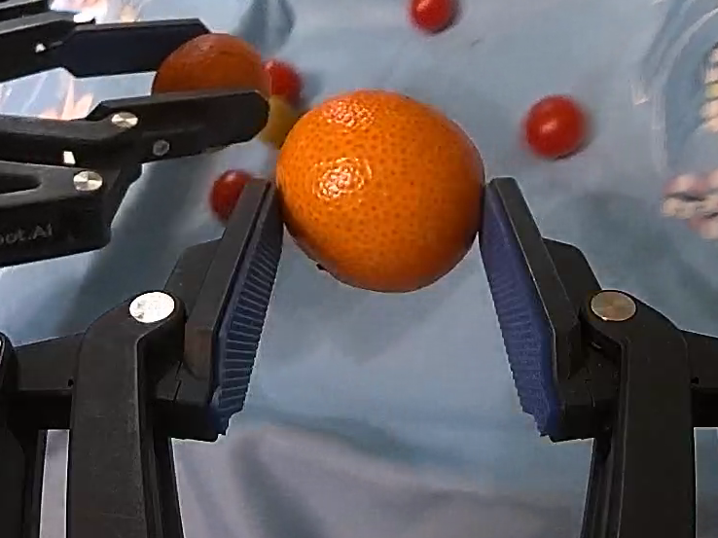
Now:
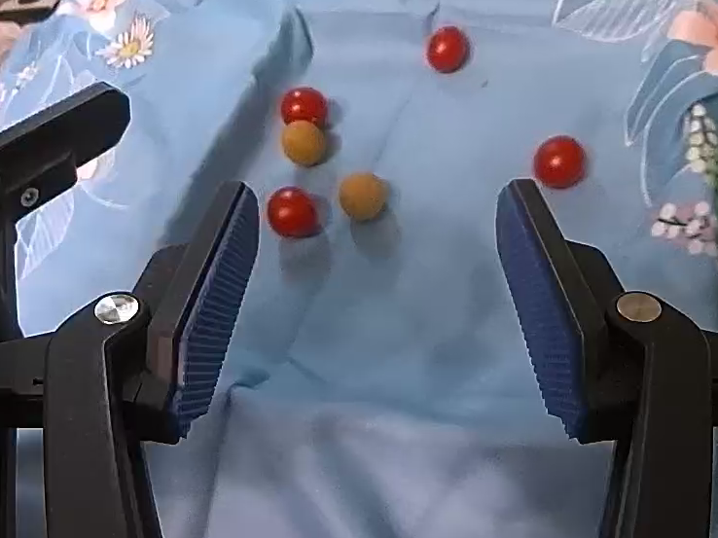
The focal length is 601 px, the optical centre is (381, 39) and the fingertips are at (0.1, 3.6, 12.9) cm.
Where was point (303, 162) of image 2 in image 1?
[274, 142]
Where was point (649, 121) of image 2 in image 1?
[665, 72]
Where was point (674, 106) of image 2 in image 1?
[693, 51]
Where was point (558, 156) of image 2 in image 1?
[555, 118]
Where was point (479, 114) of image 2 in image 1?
[470, 76]
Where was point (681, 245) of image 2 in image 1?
[697, 227]
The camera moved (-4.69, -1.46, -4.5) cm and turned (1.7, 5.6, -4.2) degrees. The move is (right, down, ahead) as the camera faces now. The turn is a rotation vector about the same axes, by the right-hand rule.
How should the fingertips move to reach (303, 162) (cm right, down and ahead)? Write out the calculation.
Same point in image 1: (274, 142)
Lens distortion: small
Corrected for the turn = (274, 142) rotated by (-1.7, -5.6, 4.2) degrees = (203, 153)
Disparity in x = 203 - 303 = -100 px
Pixels from centre = 203 - 381 = -178 px
Depth = (focal length × move right - pixels from centre × move ahead) / disparity = (601 × (-4.69) - (-178) × (-4.5)) / (-100) = (-2818.69 - 801) / (-100) = -3619.69 / (-100) = 36.2 cm
Right of the camera ≈ -4.9 cm
Down from the camera ≈ 7.6 cm
From the fingertips = (right, down, depth) - fingertips = (-4.9, 7.6, 36.2) - (0.1, 3.6, 12.9) = (-5.0, 4.0, 23.3) cm
Between the fingers? no
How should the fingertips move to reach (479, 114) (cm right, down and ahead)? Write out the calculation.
Same point in image 1: (470, 76)
Lens distortion: small
Corrected for the turn = (470, 76) rotated by (-1.7, -5.6, 4.2) degrees = (407, 98)
Disparity in x = 407 - 479 = -72 px
Pixels from centre = 407 - 381 = 26 px
Depth = (focal length × move right - pixels from centre × move ahead) / disparity = (601 × (-4.69) - 26 × (-4.5)) / (-72) = (-2818.69 - (-117)) / (-72) = -2701.69 / (-72) = 37.5 cm
Right of the camera = (x - centre x) × depth / focal length = (479 - 381) × 37.5 / 601 = 6.1 cm
Down from the camera = (y - centre y) × depth / focal length = (114 - 39) × 37.5 / 601 = 4.7 cm
From the fingertips = (right, down, depth) - fingertips = (6.1, 4.7, 37.5) - (0.1, 3.6, 12.9) = (6.0, 1.1, 24.6) cm
Between the fingers? no
